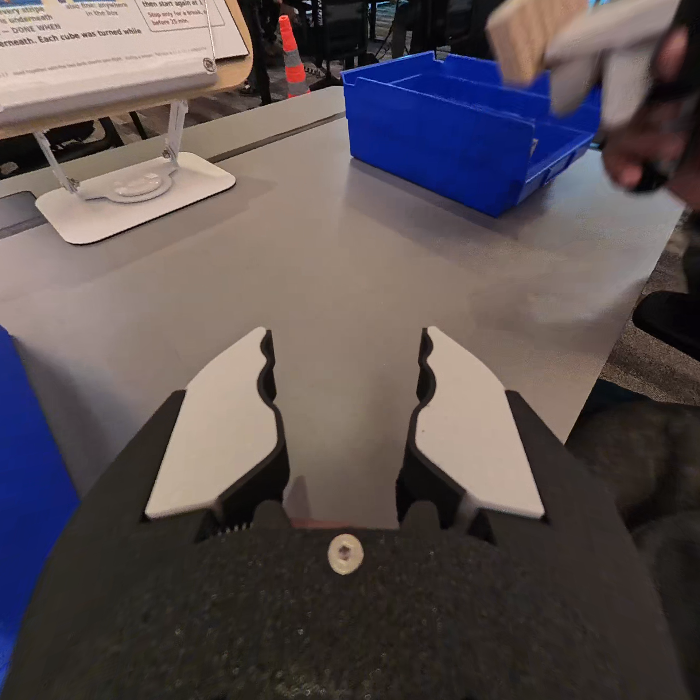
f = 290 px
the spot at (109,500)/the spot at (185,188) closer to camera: The spot at (109,500)
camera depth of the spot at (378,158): 44.2 centimeters
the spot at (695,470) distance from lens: 24.3 centimeters
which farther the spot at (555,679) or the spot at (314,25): The spot at (314,25)
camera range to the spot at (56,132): 111.8 centimeters
